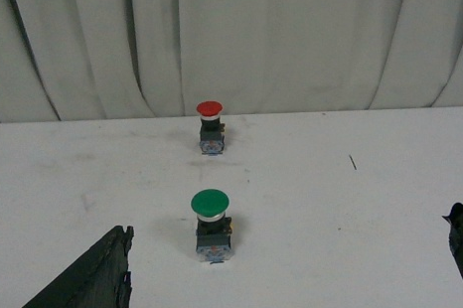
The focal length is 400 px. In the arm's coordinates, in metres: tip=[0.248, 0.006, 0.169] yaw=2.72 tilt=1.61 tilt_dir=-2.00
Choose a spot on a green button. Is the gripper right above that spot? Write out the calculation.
Green button: at (209, 203)
Going straight down, the gripper lands: below the image
Offset right in the image ~ -0.046 m
Offset up in the image ~ 0.250 m
Image right, in the arm's axes = (cos(yaw), sin(yaw)) = (cos(2.72), sin(2.72)) = (-0.912, 0.409)
Image up, in the arm's axes = (-sin(yaw), cos(yaw)) = (-0.409, -0.912)
Move = offset right * image right + offset up * image up = -0.046 * (-0.912, 0.409) + 0.250 * (-0.409, -0.912) = (-0.060, -0.247) m
Target = tip + move = (0.248, 0.006) + (-0.060, -0.247) = (0.188, -0.241) m
Distance to move = sqrt((-0.060)**2 + (-0.247)**2) = 0.254 m
Lined up (within 0.02 m)? 0.254 >= 0.02, so no
